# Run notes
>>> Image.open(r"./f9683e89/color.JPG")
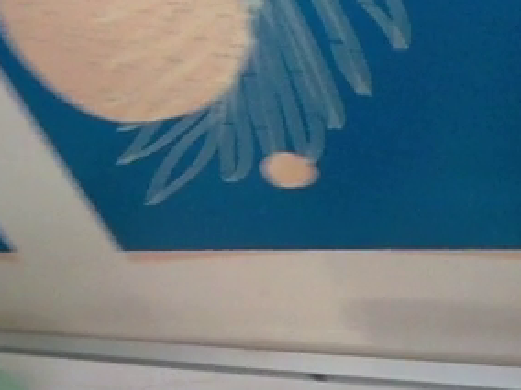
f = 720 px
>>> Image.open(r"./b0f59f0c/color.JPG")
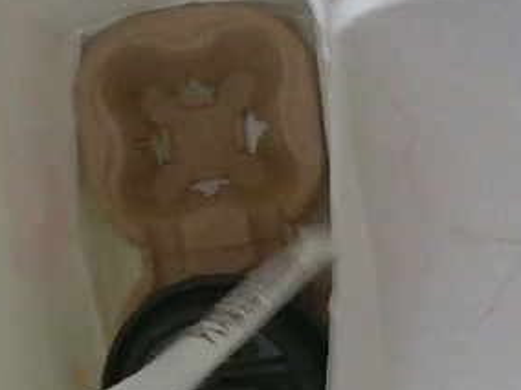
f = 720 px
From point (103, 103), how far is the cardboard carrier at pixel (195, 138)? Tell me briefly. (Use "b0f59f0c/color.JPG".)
About 0.058 m apart.
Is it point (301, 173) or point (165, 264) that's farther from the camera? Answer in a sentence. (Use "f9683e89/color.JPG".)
The more distant is point (165, 264).
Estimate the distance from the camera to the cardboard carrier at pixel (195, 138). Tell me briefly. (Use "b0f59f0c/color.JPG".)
Maybe 0.368 m.
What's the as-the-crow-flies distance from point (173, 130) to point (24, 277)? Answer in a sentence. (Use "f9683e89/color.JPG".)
The distance is about 0.311 m.
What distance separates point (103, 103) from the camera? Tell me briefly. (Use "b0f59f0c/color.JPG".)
0.326 m from the camera.
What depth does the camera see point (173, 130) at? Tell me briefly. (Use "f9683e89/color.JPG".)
Estimated at 0.518 m.
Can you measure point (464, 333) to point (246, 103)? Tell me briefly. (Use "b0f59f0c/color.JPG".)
Roughly 0.155 m.
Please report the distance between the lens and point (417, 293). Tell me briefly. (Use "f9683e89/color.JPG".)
Approximately 0.589 m.
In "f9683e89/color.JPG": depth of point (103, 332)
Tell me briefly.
0.776 m, roughly.
